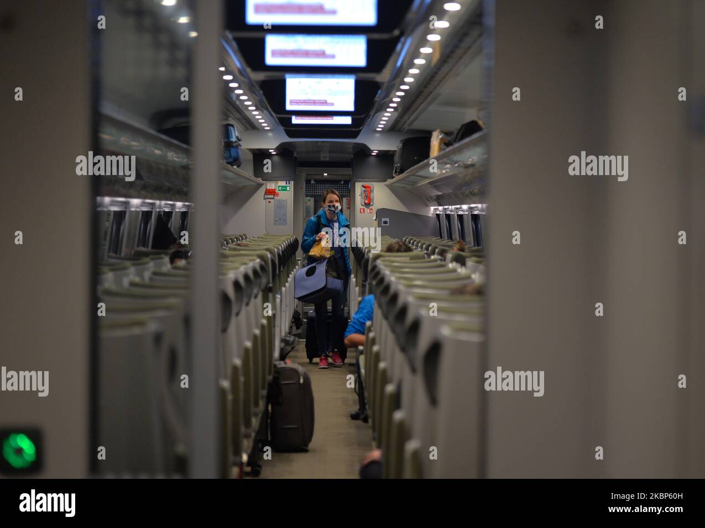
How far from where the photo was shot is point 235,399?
10.8ft

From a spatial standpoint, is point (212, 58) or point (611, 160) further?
point (611, 160)

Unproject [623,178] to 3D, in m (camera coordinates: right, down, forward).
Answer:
(0.88, -0.28, 2.16)

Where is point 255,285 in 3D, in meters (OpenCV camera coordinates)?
(-0.65, 0.14, 4.44)

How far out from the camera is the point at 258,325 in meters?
4.56

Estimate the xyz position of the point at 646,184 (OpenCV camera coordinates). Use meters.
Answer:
(0.97, -0.26, 2.19)

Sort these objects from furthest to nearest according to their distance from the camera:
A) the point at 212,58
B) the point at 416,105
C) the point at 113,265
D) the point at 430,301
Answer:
the point at 416,105 → the point at 430,301 → the point at 113,265 → the point at 212,58

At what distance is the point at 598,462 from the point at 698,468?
35 centimetres

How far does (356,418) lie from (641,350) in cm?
383

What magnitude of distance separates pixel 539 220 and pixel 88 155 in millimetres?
1447

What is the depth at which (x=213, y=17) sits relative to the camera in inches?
63.8

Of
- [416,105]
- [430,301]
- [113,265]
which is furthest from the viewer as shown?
[416,105]

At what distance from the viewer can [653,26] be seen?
2139mm

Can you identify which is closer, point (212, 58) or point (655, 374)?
point (212, 58)

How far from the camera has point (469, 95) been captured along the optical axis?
21.9ft

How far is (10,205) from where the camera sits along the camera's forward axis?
2201 millimetres

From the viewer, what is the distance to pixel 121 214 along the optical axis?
2211 mm

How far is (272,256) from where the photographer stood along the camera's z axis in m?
6.12

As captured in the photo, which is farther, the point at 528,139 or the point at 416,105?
the point at 416,105

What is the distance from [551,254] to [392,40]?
255 cm

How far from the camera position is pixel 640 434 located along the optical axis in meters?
2.20

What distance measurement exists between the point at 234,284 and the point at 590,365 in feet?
6.42

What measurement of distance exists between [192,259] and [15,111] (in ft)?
3.44
